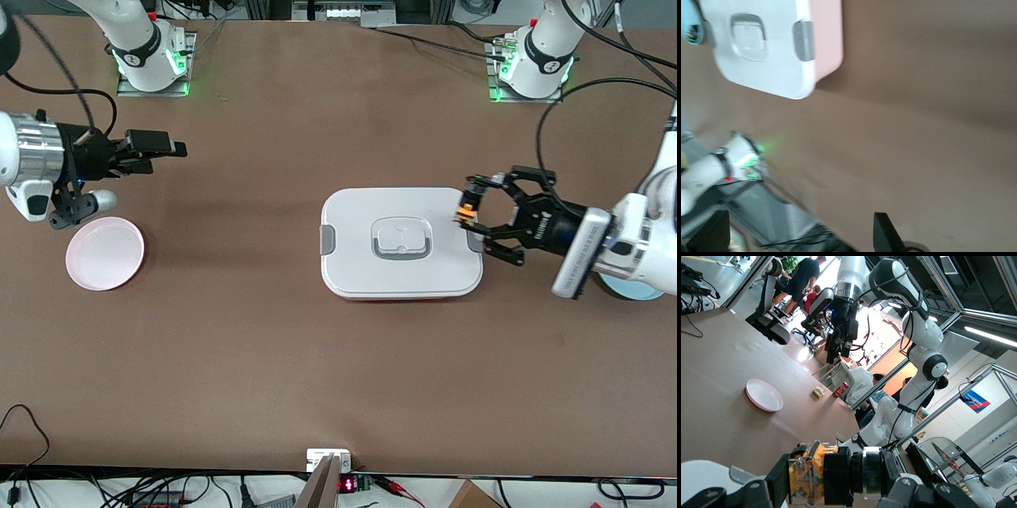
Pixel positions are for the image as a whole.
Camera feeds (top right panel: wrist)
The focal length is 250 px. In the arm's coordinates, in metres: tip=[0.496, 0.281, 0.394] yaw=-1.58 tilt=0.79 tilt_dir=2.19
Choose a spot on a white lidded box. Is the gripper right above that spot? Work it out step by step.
White lidded box: at (767, 32)
Where the gripper would land: (955, 69)
Error right in the image ~ -0.316 m
Error up in the image ~ 0.050 m
Image right, in the arm's axes = (cos(yaw), sin(yaw)) = (cos(-1.58), sin(-1.58)) = (-0.009, -1.000)
Image up, in the arm's axes = (-sin(yaw), cos(yaw)) = (1.000, -0.009)
Move = error right * image right + error up * image up = -0.316 * (-0.009, -1.000) + 0.050 * (1.000, -0.009) = (0.053, 0.316) m
Target = tip + move = (0.496, 0.281) + (0.053, 0.316) = (0.549, 0.597) m
Length of the move = sqrt(0.053**2 + 0.316**2) = 0.320 m
Lined up (within 0.02 m)? 0.320 >= 0.02, so no
